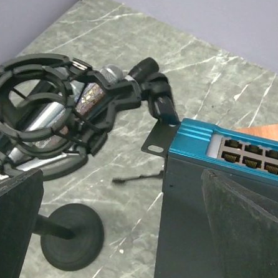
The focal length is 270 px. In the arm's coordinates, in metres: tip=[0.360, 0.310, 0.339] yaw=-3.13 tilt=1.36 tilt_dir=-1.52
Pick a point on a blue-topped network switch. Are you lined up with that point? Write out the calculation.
Blue-topped network switch: at (267, 159)
Where the gripper would land if lowered vertically: (164, 246)
Error right in the image ≈ 0.091 m
Error up in the image ≈ 0.021 m
Image right, in the arm's axes = (cos(yaw), sin(yaw)) = (cos(-3.13), sin(-3.13)) = (-1.000, -0.012)
Image up, in the arm's axes = (-sin(yaw), cos(yaw)) = (0.012, -1.000)
Move = error right * image right + error up * image up = 0.091 * (-1.000, -0.012) + 0.021 * (0.012, -1.000) = (-0.091, -0.022) m
Goal = tip + move = (0.360, 0.310) + (-0.091, -0.022) = (0.269, 0.288) m
Length of the move = sqrt((-0.091)^2 + (-0.022)^2) = 0.094 m
Lined up (within 0.02 m)? 0.094 >= 0.02, so no
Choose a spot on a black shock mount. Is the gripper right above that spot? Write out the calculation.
Black shock mount: at (43, 59)
Where the gripper would land if lowered vertically: (164, 246)
Error right in the image ≈ -0.055 m
Error up in the image ≈ 0.084 m
Image right, in the arm's axes = (cos(yaw), sin(yaw)) = (cos(-3.13), sin(-3.13)) = (-1.000, -0.012)
Image up, in the arm's axes = (-sin(yaw), cos(yaw)) = (0.012, -1.000)
Move = error right * image right + error up * image up = -0.055 * (-1.000, -0.012) + 0.084 * (0.012, -1.000) = (0.056, -0.083) m
Goal = tip + move = (0.360, 0.310) + (0.056, -0.083) = (0.416, 0.227) m
Length of the move = sqrt(0.056^2 + (-0.083)^2) = 0.100 m
Lined up (within 0.02 m)? 0.100 >= 0.02, so no
